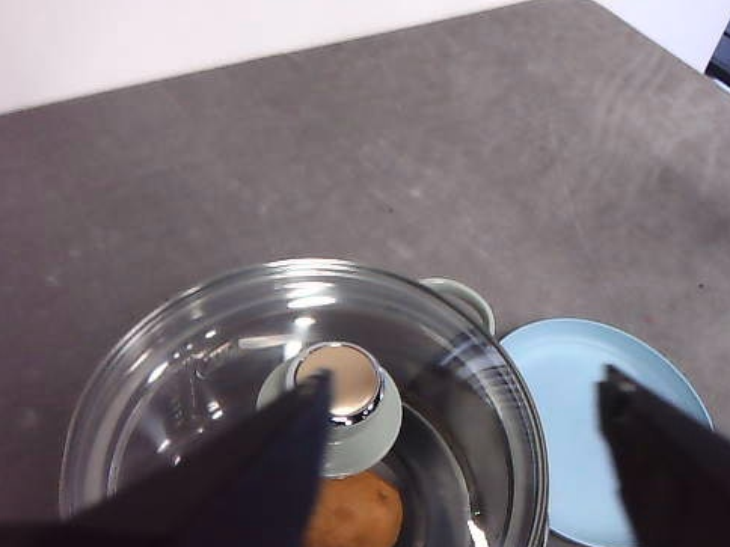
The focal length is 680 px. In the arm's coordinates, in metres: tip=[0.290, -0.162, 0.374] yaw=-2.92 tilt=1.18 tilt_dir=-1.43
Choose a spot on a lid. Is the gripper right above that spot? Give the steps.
Lid: at (199, 372)
Where the gripper would land: below the image
Error right in the image ~ -0.113 m
Error up in the image ~ 0.164 m
Image right, in the arm's axes = (cos(yaw), sin(yaw)) = (cos(-2.92), sin(-2.92)) = (-0.976, -0.220)
Image up, in the arm's axes = (-sin(yaw), cos(yaw)) = (0.220, -0.976)
Move = error right * image right + error up * image up = -0.113 * (-0.976, -0.220) + 0.164 * (0.220, -0.976) = (0.146, -0.135) m
New position = tip + move = (0.290, -0.162) + (0.146, -0.135) = (0.436, -0.297) m
Distance to move = sqrt(0.146**2 + (-0.135)**2) = 0.199 m
Lined up (within 0.02 m)? 0.199 >= 0.02, so no
